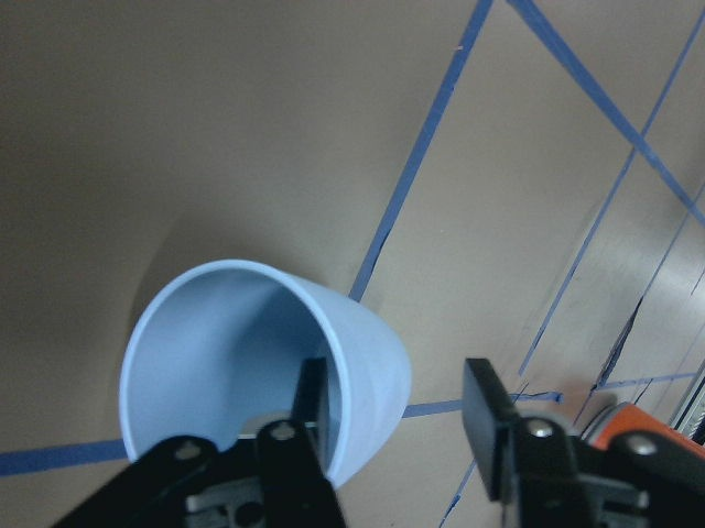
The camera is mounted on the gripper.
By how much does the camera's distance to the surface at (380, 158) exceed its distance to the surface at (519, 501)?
From the viewpoint, the surface at (380, 158) is farther than the surface at (519, 501) by approximately 136 millimetres.
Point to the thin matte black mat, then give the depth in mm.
I don't see any thin matte black mat in this image.
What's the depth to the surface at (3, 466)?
The picture puts the surface at (3, 466) at a depth of 166 millimetres.
